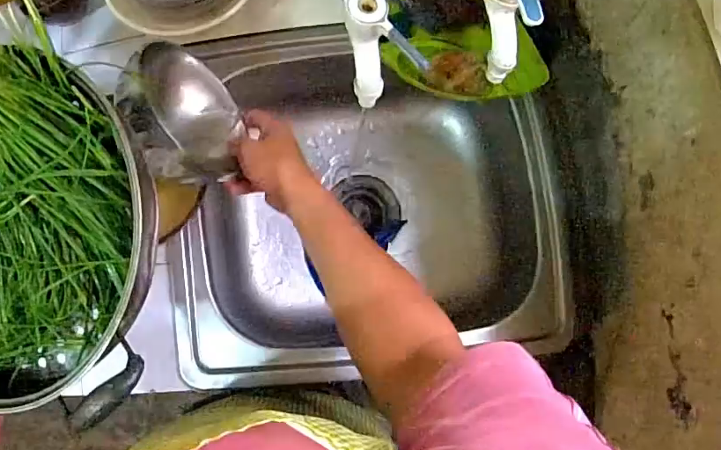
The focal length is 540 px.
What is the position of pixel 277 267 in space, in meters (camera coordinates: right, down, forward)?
(-0.117, 0.060, 0.758)

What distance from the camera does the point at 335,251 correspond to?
1.497 feet

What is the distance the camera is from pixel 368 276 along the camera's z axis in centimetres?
42.9

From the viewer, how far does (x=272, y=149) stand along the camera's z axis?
1.612ft

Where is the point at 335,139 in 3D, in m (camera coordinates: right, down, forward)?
(-0.035, -0.126, 0.801)

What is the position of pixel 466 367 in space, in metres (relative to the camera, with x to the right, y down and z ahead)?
(0.068, 0.083, 0.317)

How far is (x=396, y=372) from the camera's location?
398mm

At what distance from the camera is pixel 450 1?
25.29 inches

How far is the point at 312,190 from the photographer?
476mm

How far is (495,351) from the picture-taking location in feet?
1.08

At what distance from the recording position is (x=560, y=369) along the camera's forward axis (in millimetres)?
642

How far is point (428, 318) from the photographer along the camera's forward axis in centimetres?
41.3
